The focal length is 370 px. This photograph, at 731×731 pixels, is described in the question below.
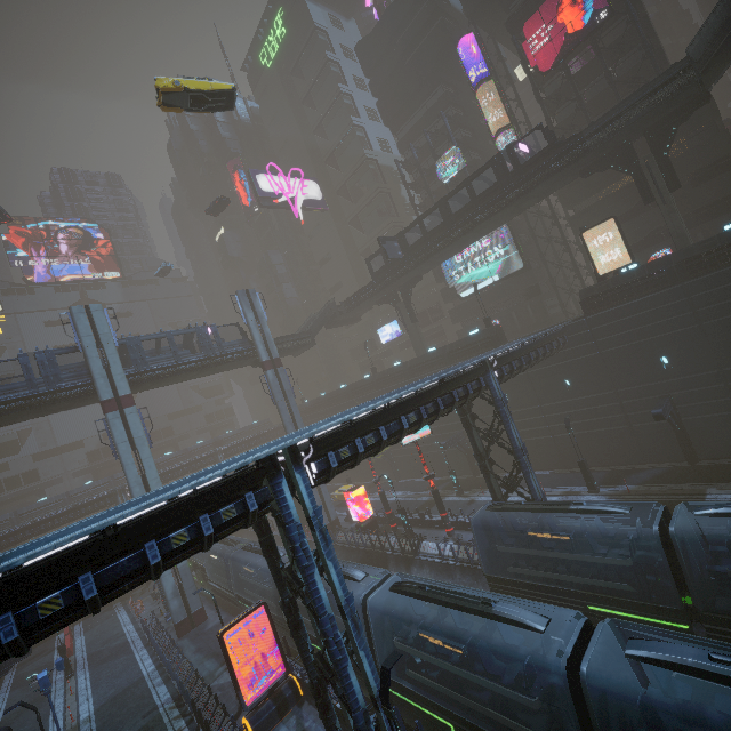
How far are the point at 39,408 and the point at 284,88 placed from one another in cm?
6947

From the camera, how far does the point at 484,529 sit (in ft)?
62.4

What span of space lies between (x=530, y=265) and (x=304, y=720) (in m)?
43.0

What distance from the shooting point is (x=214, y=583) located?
1208 inches

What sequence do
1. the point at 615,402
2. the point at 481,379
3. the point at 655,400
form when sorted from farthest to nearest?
the point at 615,402 > the point at 655,400 > the point at 481,379

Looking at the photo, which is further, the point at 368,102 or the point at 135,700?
the point at 368,102

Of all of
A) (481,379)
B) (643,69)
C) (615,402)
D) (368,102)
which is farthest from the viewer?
(368,102)

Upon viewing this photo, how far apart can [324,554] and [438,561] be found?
16290 millimetres

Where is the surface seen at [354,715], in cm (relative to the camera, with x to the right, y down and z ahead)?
(-33, 1065, 1112)

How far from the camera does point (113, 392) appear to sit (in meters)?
29.3

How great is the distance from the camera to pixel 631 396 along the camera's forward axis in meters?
27.3

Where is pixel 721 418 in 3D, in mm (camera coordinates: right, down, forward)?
(23302, 3478, 23938)

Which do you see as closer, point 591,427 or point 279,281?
point 591,427

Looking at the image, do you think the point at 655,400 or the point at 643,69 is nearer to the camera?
the point at 655,400

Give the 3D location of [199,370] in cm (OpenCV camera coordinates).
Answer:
(-1634, 51, 3594)

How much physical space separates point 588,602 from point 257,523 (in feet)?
44.4

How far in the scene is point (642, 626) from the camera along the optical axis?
1345 centimetres

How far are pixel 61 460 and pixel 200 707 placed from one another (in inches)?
3147

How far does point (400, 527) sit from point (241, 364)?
24.0m

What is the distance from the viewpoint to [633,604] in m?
13.5

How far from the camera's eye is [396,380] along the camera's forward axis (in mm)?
45031

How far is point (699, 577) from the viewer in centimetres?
1273

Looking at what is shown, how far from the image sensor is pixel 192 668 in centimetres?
2167
